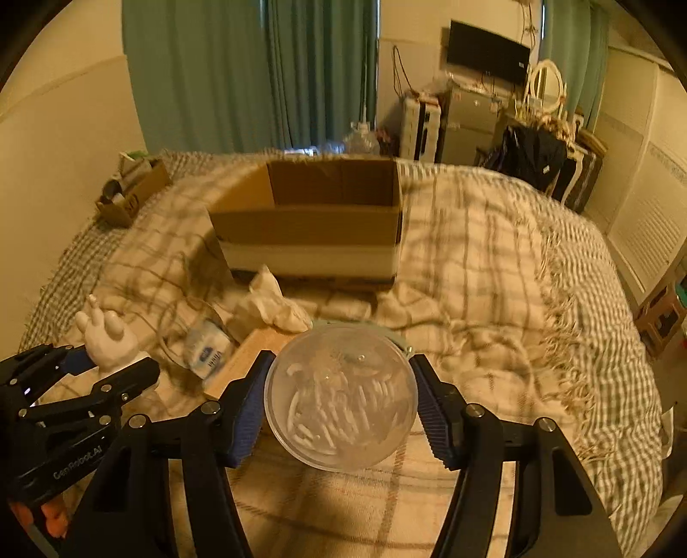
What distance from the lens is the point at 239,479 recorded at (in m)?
0.140

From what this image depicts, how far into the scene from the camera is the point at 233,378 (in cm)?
20.2

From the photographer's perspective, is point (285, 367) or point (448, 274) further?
point (448, 274)

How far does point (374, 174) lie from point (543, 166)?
1.236m

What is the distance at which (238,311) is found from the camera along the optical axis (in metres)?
0.275

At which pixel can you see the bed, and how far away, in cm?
[494,258], 36.6 cm

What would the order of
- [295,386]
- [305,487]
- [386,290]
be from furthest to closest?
[386,290], [305,487], [295,386]

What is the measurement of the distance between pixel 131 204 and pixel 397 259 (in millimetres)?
691

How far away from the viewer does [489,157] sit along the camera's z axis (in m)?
1.197

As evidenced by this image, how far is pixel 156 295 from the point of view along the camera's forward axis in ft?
1.071

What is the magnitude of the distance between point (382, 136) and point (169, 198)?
183.8 cm

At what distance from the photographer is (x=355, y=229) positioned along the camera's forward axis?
0.264 metres

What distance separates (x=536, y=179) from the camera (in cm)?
104.2

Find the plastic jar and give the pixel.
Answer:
[341,395]

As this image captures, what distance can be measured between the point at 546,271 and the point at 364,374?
424 mm

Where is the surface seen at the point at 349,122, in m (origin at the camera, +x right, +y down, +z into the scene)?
(0.056, -1.502, 2.074)

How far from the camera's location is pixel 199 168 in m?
0.632

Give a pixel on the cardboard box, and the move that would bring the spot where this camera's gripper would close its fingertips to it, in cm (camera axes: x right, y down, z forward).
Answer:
(309, 232), offset (-3.6, -9.4, 14.2)

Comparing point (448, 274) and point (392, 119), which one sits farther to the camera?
point (392, 119)

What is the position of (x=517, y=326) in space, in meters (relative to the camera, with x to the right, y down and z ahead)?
(0.235, 0.052, 0.300)
